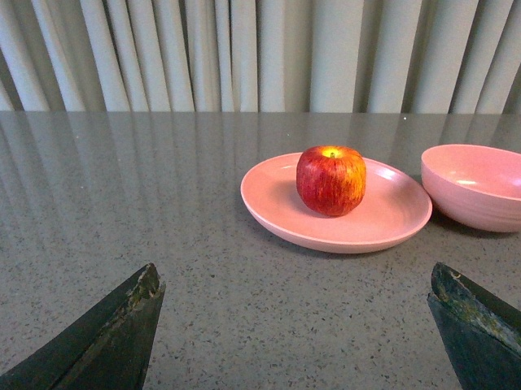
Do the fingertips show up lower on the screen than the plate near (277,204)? Yes
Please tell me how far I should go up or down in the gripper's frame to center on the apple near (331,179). Down by 6cm
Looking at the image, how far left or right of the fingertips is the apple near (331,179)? Right by 6cm
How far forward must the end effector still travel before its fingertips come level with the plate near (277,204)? 22cm
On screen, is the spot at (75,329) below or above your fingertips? Below
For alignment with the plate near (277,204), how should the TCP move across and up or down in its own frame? Right by 1cm, down by 11cm
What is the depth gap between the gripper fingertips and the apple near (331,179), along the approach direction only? 19cm
